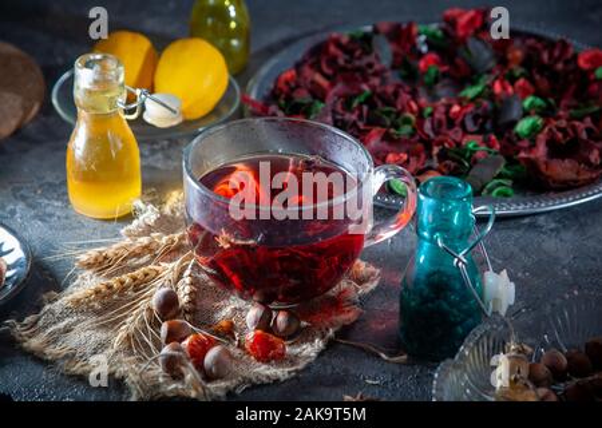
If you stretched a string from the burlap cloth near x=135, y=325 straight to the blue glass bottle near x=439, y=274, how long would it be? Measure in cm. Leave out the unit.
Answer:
17.4
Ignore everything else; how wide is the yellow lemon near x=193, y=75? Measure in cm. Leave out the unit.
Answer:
5.3
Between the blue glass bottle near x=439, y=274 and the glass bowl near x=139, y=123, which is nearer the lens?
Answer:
blue glass bottle
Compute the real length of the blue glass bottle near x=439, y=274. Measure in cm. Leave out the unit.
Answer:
10.0
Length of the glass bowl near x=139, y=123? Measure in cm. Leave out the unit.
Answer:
12.5
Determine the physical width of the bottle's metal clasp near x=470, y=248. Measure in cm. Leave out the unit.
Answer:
2.8
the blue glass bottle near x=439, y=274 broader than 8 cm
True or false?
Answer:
False.
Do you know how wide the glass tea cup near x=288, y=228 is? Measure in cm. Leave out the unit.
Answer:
12.7
